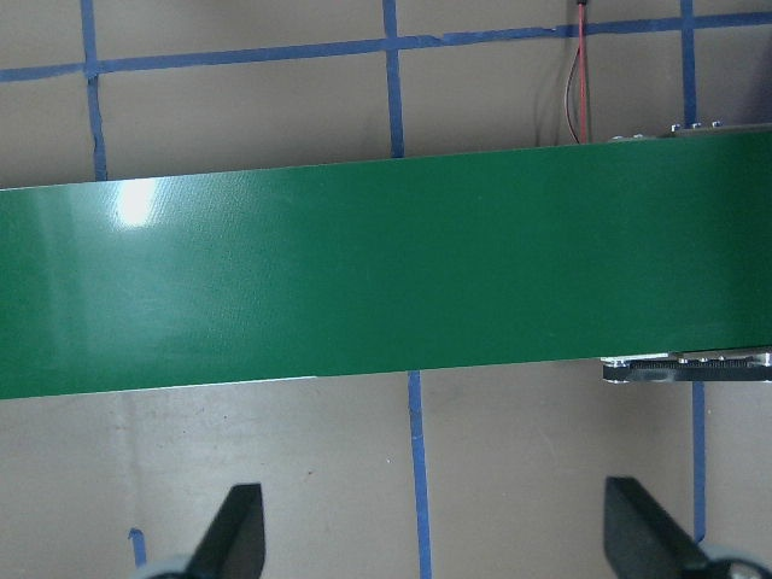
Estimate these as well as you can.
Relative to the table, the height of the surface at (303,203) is 0.07 m.
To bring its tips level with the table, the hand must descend 0.31 m.
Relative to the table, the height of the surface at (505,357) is 0.07 m.
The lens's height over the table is 0.46 m.
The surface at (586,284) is 0.07 m above the table.
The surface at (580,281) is 0.07 m above the table.
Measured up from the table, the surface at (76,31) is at 0.00 m.
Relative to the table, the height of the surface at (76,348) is 0.07 m.
